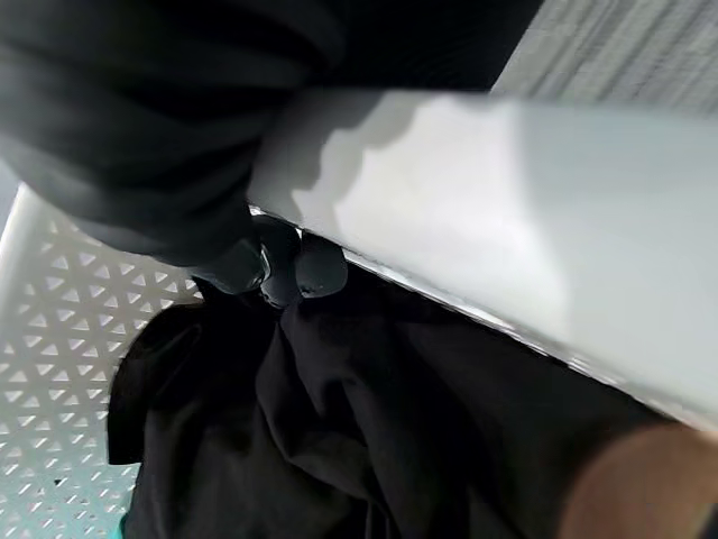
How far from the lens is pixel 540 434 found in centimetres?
7.9

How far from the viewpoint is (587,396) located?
0.258 feet

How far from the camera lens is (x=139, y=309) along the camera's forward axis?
0.529ft

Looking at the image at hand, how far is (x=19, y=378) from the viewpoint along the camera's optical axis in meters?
0.141

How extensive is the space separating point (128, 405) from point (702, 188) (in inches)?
7.29

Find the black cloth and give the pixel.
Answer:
(370, 427)

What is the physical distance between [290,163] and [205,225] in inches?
0.88

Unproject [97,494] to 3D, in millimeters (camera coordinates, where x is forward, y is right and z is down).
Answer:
(179, -123, 106)

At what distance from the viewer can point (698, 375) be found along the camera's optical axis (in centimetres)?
4.0

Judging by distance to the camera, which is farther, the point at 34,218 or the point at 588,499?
the point at 34,218

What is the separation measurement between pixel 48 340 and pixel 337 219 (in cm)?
14.1

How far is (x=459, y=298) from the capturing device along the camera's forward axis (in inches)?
2.51

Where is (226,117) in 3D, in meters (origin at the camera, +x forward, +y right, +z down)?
(0.063, -0.020, -0.030)

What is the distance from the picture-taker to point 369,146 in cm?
6.2

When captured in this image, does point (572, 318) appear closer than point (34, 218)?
Yes

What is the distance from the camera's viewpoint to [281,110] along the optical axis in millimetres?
73

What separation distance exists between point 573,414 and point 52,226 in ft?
0.564
